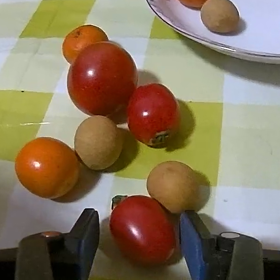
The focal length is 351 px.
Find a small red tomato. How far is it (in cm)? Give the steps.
Pixel: (153, 113)
Edges: (153, 83), (153, 147)
Apparent size = 147 - 83 = 64 px
Physical size ≈ 3.5 cm
Depth = focal length * physical size / apparent size = 351 * 3.5 / 64 = 19.2 cm
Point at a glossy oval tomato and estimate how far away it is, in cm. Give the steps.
Pixel: (143, 229)
Edges: (143, 195), (143, 266)
Apparent size = 266 - 195 = 71 px
Physical size ≈ 3.2 cm
Depth = focal length * physical size / apparent size = 351 * 3.2 / 71 = 15.8 cm
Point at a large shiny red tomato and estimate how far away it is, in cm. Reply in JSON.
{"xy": [102, 78], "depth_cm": 18.8}
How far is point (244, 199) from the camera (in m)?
0.170
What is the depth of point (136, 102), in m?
0.186
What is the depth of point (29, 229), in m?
0.177
